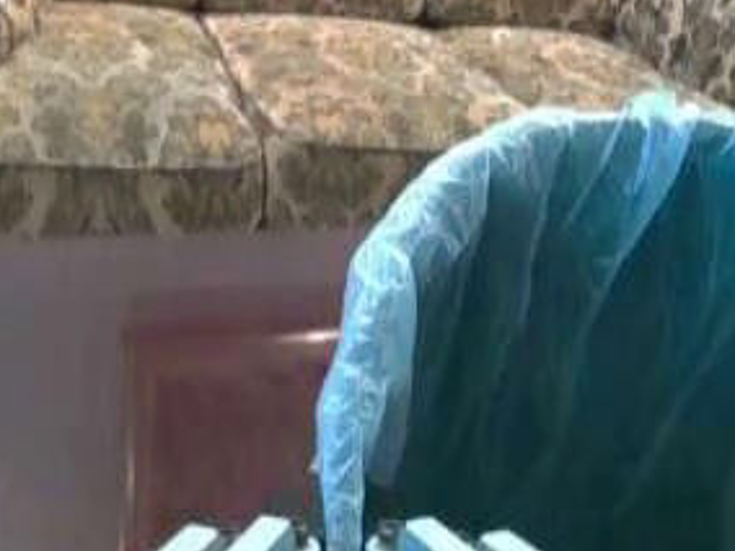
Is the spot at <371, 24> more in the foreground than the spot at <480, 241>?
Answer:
No
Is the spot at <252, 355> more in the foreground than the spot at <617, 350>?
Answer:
No
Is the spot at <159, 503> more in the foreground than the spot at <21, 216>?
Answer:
Yes
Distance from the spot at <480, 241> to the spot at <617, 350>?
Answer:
6.0 cm
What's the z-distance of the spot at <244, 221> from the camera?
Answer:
129.4 cm
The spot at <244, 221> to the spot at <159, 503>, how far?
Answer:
74.6 cm
